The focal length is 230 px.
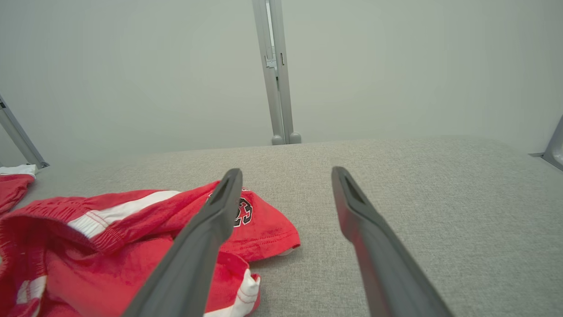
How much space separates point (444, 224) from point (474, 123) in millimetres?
669

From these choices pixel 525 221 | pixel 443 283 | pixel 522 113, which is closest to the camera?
pixel 443 283

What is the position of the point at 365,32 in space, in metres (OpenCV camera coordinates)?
(0.222, -0.333, 0.594)

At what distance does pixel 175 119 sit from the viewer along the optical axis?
734mm

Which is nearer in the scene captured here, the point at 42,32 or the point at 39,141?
the point at 42,32

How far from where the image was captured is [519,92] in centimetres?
65.4

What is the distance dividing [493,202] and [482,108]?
0.60 meters

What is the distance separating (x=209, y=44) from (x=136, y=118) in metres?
0.35

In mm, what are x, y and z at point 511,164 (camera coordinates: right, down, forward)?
(318, 9, 307)

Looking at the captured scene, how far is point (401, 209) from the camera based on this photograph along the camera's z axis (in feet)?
0.84

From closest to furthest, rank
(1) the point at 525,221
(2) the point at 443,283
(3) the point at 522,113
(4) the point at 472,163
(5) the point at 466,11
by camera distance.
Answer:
1. (2) the point at 443,283
2. (1) the point at 525,221
3. (4) the point at 472,163
4. (5) the point at 466,11
5. (3) the point at 522,113

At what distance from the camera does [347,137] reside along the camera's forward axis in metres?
0.75

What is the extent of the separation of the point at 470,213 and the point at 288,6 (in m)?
0.59

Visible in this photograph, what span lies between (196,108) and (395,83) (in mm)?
607

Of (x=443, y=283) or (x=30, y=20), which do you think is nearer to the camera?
(x=443, y=283)

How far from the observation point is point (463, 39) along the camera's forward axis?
59.0 centimetres

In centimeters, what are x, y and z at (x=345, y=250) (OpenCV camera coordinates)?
(6.1, 8.8, 21.9)

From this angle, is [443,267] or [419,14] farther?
[419,14]

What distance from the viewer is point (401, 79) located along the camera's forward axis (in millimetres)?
650

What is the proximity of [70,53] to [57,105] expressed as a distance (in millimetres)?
194

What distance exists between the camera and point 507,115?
0.69m

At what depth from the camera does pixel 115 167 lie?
43.0cm

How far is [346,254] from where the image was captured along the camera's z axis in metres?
0.22
